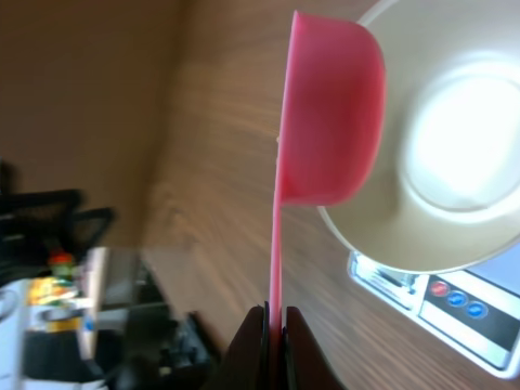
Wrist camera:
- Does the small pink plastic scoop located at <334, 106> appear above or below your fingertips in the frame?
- above
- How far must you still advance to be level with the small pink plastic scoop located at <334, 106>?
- 37 millimetres
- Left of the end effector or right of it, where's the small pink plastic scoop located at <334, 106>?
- right
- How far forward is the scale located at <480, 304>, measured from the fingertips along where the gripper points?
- 115 millimetres
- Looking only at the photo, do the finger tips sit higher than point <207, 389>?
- yes
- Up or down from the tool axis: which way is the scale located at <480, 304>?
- down
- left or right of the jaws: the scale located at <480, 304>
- right
